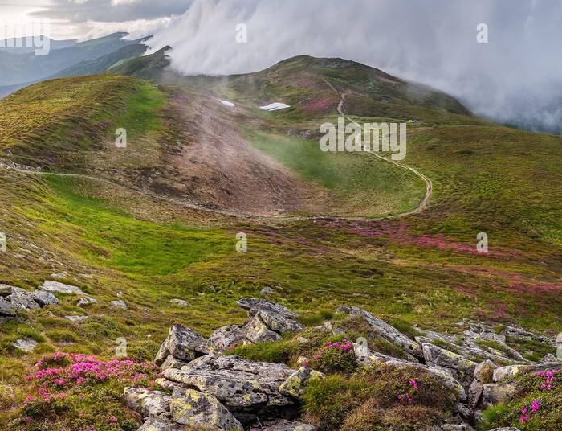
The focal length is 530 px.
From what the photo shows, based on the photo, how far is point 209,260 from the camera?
60.5m

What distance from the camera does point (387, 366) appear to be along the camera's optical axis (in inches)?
785

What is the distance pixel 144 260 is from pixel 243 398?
39250 millimetres

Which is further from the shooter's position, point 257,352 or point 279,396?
point 257,352

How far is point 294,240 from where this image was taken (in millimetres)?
77950

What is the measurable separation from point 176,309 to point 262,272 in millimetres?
15329

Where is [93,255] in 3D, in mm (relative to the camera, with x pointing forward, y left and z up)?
(52875, 16836, -3504)

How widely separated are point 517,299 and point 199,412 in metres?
44.8

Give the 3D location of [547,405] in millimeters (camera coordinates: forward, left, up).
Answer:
(17092, -8873, -6325)

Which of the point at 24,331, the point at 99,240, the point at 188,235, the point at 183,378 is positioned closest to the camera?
the point at 183,378

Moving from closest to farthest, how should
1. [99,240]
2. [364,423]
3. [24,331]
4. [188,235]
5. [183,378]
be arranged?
[364,423] → [183,378] → [24,331] → [99,240] → [188,235]

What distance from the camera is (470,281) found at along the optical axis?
195 ft

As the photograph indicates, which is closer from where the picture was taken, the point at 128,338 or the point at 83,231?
the point at 128,338

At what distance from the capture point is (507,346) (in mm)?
37850

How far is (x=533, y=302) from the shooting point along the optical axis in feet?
176

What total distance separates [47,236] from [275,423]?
37808 mm

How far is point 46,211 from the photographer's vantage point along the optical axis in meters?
62.9

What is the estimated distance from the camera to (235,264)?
191 ft

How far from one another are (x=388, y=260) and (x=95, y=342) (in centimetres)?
4971

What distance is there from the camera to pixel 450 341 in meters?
32.9

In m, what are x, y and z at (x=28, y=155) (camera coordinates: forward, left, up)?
(84.13, 36.12, 8.99)

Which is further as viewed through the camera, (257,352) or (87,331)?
(87,331)

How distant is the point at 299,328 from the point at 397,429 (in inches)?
438
